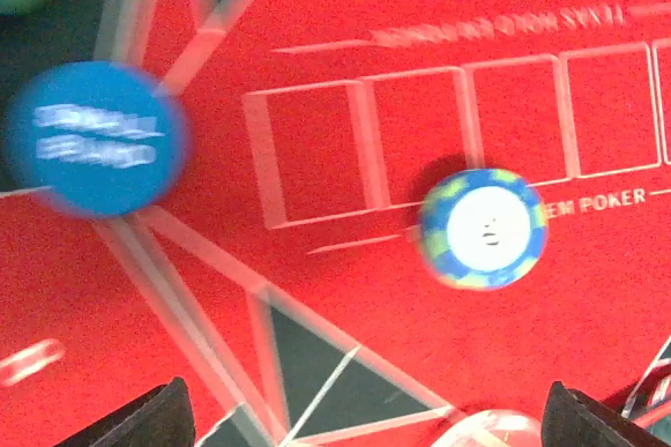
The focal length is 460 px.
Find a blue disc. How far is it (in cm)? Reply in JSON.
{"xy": [92, 136], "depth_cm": 14.2}
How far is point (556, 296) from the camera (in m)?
0.170
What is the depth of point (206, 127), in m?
0.150
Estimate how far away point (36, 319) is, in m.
0.147
